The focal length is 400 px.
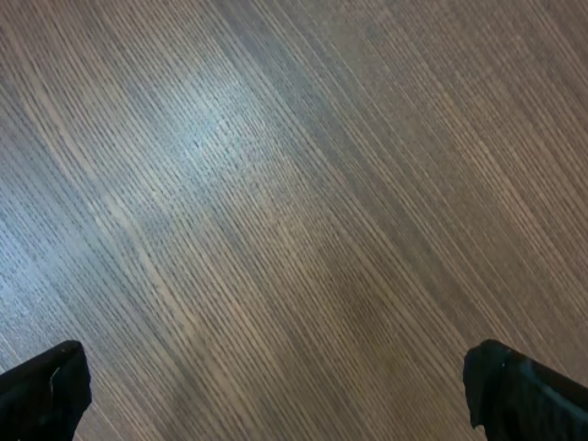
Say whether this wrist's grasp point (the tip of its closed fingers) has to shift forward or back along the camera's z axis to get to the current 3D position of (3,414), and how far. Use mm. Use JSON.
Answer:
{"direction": "back", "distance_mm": 29}

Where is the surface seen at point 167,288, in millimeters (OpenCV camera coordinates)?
(-64, 35, 200)

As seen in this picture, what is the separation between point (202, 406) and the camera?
0.660ft

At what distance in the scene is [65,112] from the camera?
19.7 cm

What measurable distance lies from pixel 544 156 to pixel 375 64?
0.342 ft

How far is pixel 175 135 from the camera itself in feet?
0.659

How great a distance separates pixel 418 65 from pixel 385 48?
2.0 centimetres

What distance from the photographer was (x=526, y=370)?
77 millimetres

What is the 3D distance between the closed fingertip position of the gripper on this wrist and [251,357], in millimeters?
116

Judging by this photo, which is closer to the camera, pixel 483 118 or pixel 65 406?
pixel 65 406

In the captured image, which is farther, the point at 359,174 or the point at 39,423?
the point at 359,174

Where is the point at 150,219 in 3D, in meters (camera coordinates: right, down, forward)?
(-0.073, 0.000, 0.200)

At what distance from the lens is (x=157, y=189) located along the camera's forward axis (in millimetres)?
200

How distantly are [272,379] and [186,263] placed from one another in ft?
0.242

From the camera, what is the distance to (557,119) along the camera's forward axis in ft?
0.712

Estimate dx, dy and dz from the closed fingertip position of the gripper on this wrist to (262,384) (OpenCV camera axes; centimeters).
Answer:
(-1.3, 5.0, 10.9)

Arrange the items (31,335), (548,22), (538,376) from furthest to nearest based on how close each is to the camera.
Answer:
(548,22), (31,335), (538,376)

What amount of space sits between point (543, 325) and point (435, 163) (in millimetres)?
105

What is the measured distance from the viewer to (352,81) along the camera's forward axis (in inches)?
8.21

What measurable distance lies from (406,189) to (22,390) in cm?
18.3

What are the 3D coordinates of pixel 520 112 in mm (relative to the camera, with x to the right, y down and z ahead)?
(122, -58, 215)

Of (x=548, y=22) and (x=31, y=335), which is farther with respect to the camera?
(x=548, y=22)

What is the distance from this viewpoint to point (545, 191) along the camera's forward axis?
0.710 feet

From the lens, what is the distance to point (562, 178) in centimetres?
21.7

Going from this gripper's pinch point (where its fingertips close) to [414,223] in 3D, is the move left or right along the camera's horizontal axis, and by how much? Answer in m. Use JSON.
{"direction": "right", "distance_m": 0.066}

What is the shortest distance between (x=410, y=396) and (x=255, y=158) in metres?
0.149

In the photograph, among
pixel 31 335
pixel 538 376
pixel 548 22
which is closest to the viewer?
pixel 538 376
